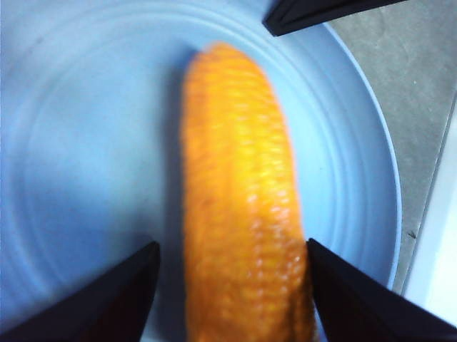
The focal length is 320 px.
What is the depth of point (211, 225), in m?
0.109
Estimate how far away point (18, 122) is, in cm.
12.3
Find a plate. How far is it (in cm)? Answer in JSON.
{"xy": [93, 69], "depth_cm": 13.8}
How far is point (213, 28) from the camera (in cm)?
16.5
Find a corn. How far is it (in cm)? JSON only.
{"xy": [248, 285], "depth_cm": 10.0}
